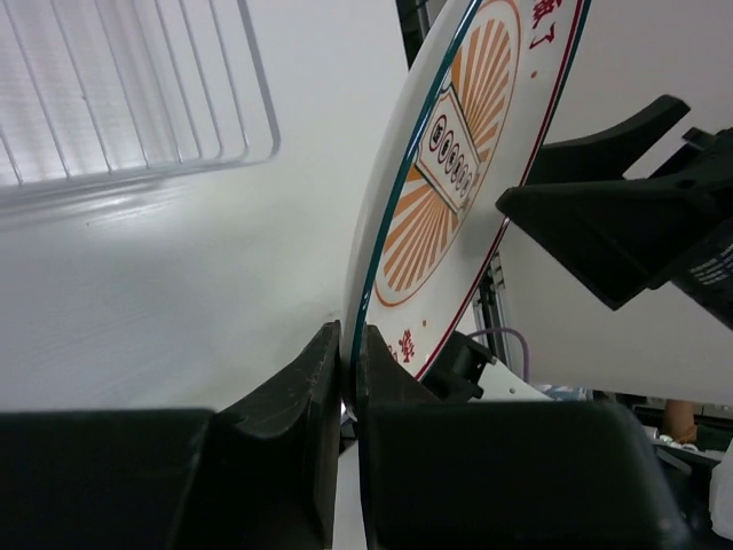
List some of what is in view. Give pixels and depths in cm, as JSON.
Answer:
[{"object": "rack", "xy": [126, 92], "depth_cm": 37.8}, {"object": "plate", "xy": [458, 160], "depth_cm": 19.3}]

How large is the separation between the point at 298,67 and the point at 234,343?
327 mm

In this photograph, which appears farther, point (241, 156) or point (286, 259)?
point (286, 259)

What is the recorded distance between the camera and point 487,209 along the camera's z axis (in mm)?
246

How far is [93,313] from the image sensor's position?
352 millimetres

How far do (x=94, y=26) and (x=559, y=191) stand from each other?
38.3 centimetres

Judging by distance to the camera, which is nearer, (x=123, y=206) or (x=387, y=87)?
(x=123, y=206)

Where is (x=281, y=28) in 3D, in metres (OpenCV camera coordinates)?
(-0.102, -0.283, 0.509)

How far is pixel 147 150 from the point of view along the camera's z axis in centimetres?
39.0

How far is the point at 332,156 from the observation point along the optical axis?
567 mm

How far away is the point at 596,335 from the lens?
846 mm

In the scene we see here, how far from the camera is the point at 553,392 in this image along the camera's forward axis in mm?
924

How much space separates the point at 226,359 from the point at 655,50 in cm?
72.0

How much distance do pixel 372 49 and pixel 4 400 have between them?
1.911 feet

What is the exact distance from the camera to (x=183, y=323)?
40.9 cm

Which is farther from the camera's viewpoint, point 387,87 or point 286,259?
point 387,87

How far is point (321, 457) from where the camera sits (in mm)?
76

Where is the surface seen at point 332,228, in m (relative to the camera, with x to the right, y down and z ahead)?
(-0.048, -0.059, 0.562)
